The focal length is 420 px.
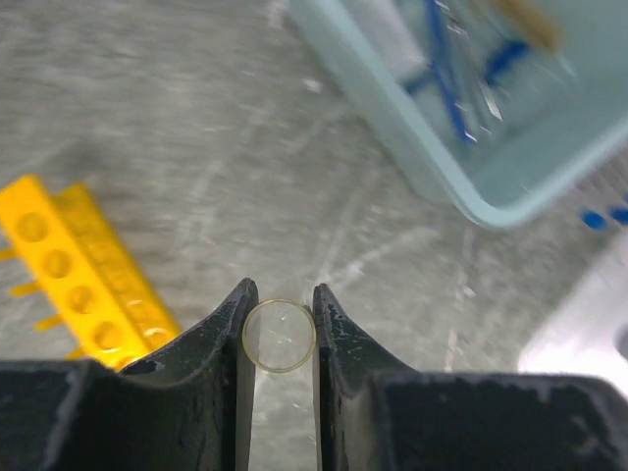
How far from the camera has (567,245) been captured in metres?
0.444

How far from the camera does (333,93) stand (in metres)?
0.415

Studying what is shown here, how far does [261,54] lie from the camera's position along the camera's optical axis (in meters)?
0.407

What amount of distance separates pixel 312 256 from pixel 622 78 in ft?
0.981

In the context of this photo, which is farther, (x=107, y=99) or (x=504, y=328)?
(x=504, y=328)

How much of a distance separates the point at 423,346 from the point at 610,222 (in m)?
0.239

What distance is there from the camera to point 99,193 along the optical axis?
395 mm

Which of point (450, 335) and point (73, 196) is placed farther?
point (450, 335)

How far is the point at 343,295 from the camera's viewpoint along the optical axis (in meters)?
0.422

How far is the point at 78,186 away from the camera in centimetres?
38.4

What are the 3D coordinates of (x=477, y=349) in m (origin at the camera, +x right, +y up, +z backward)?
(0.168, -0.118, -0.437)

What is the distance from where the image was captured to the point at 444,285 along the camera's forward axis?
43.2 centimetres

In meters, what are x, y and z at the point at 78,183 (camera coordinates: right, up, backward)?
(-0.219, 0.048, -0.387)

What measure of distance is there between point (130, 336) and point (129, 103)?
0.219m

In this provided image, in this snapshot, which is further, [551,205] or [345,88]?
[551,205]

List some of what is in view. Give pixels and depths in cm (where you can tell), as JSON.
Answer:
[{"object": "clear glass tube", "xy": [280, 337]}, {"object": "yellow holed test-tube rack", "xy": [78, 280], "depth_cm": 30.9}]

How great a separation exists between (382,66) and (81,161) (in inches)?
11.44

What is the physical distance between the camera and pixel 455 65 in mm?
408
